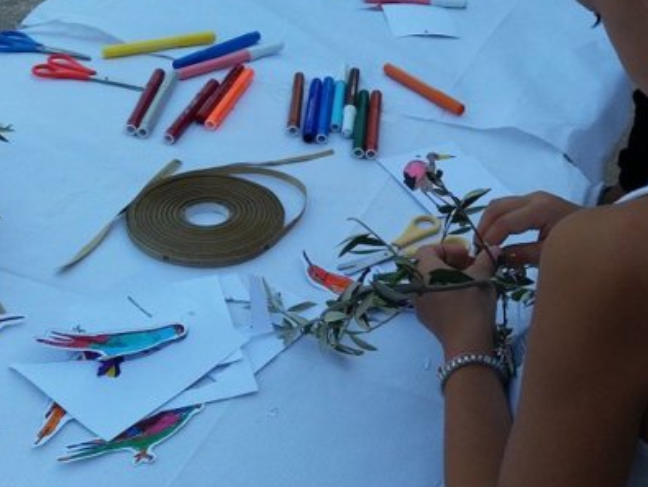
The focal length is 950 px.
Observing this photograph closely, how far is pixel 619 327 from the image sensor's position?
0.65 m

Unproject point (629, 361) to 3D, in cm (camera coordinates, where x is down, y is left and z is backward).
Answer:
(8, -21, -66)

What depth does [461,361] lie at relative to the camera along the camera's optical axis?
3.15 ft

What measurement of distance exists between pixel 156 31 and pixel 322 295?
2.79 feet

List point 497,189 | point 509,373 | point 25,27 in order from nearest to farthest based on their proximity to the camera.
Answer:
point 509,373
point 497,189
point 25,27

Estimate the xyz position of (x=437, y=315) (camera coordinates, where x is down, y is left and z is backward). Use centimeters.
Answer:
(8, -12, -105)

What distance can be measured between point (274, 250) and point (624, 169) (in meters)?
1.66

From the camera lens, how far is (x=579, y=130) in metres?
1.60

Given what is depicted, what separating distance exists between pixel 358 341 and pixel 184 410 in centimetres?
20

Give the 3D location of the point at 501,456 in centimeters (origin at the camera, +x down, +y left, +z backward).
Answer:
(19, -16, -86)

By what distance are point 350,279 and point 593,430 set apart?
545mm

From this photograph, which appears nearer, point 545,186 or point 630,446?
point 630,446

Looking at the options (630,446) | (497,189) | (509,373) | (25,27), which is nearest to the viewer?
(630,446)

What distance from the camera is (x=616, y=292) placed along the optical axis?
0.64 m

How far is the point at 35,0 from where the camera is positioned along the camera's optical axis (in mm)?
4218

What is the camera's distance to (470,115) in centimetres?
162

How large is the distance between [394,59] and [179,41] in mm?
402

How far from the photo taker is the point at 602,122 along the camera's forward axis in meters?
1.69

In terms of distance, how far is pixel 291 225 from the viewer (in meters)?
1.29

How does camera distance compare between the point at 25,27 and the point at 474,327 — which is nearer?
the point at 474,327

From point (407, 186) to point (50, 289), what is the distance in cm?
54

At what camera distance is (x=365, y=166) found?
1.46 m

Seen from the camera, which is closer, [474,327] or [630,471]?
[630,471]
